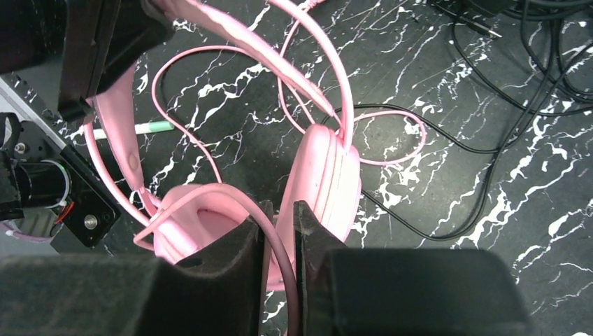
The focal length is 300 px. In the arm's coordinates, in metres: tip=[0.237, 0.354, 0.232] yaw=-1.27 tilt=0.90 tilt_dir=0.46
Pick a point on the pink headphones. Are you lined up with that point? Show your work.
Pink headphones: pixel (332, 175)
Where the gripper would land if it went straight down: (324, 187)
Gap right in the picture ≈ 0.022 m
Gap up in the picture ≈ 0.015 m
Picture right, in the arm's axes = (cos(yaw), sin(yaw)) = (cos(-1.27), sin(-1.27)) = (0.296, -0.955)
Picture up, in the arm's axes = (-sin(yaw), cos(yaw)) = (0.955, 0.296)
Move = gap right * picture right + gap up * picture up = 0.022 * (0.296, -0.955) + 0.015 * (0.955, 0.296) = (0.021, -0.017) m
New position = tip + move = (0.237, 0.354) + (0.021, -0.017) = (0.258, 0.337) m
Distance to move = sqrt(0.021^2 + (-0.017)^2) = 0.027 m
Lined up (within 0.02 m)? 0.027 >= 0.02, so no
